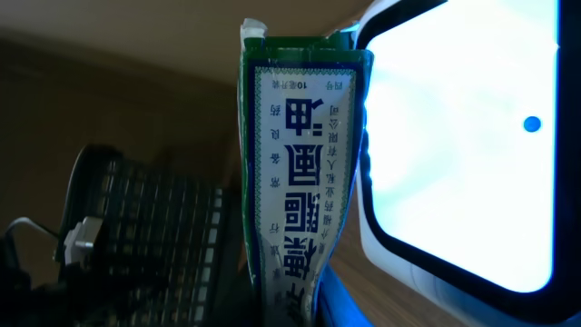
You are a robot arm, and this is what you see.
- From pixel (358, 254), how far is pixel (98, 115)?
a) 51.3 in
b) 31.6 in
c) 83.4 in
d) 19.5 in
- b
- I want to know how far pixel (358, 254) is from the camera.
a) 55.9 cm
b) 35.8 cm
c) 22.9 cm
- c
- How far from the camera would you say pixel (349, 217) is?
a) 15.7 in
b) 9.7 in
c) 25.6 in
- b
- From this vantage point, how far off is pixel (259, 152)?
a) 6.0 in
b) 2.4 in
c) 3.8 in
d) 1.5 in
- b
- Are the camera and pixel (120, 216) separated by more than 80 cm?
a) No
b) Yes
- a
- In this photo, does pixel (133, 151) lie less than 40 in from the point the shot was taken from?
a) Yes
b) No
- a
